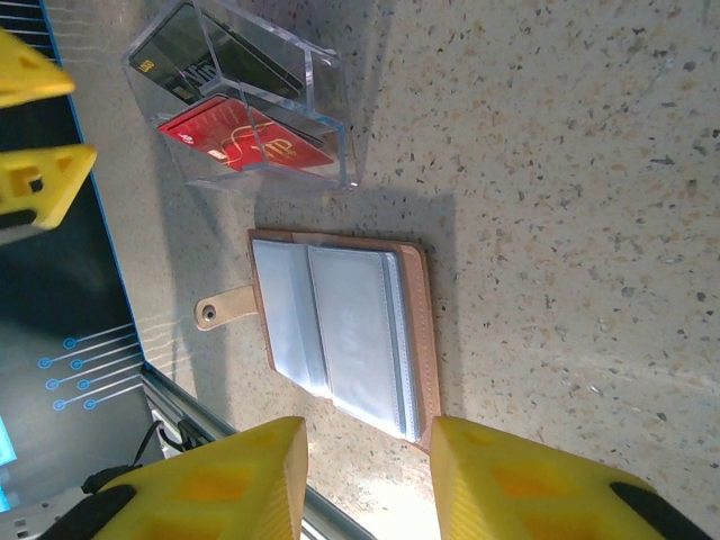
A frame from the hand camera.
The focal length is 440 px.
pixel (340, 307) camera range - 22.8 cm
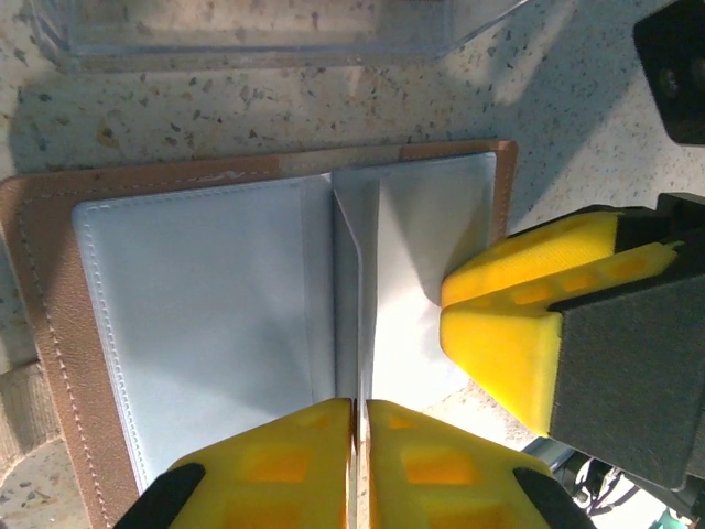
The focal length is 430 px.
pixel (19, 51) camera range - 7.9 cm
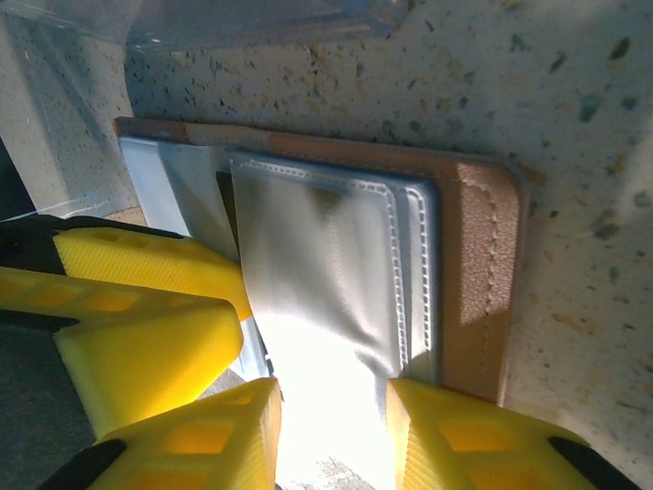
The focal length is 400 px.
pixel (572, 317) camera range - 6.4 cm
